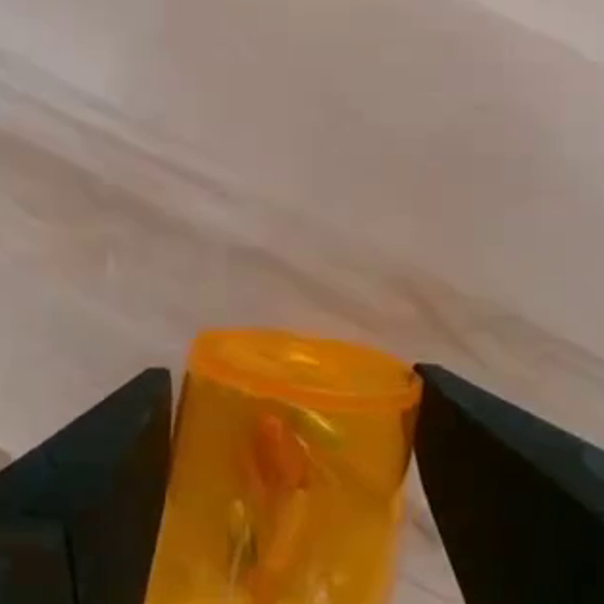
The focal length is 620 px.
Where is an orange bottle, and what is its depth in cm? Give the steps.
Pixel: (276, 553)
Edge pixels: (172, 474), (400, 512)
Apparent span = √((400 - 172)² + (512 - 474)²) = 231 px
Real span ≈ 3.7 cm
Depth = focal length · real span / apparent span = 620 · 3.7 / 231 = 9.9 cm
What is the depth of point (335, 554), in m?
0.10
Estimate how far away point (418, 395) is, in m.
0.10
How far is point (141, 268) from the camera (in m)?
0.14
